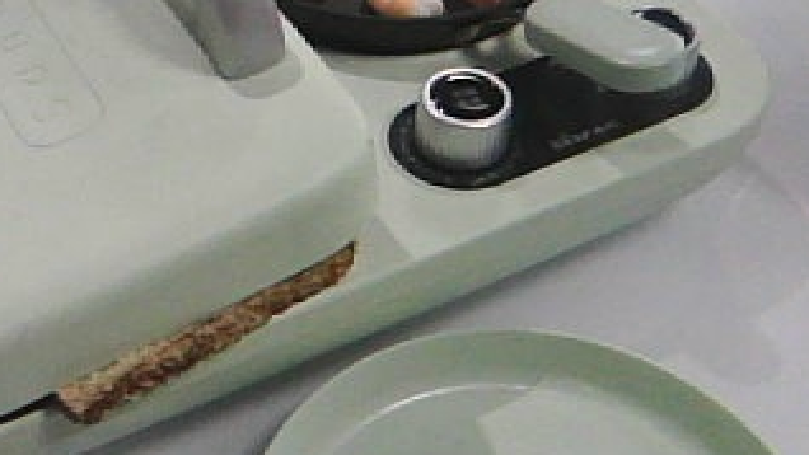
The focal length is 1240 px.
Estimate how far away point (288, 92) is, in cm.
37.8
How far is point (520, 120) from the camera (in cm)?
45.1
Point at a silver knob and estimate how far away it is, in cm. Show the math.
Location: (461, 113)
Edge pixels: (458, 167), (470, 67)
Apparent size = √((470 − 458)² + (167 − 67)²) = 101 px
Real size ≈ 3.6 cm
Depth = focal length × real size ÷ apparent size = 1240 × 3.6 ÷ 101 = 44.2 cm
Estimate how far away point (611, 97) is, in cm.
45.9
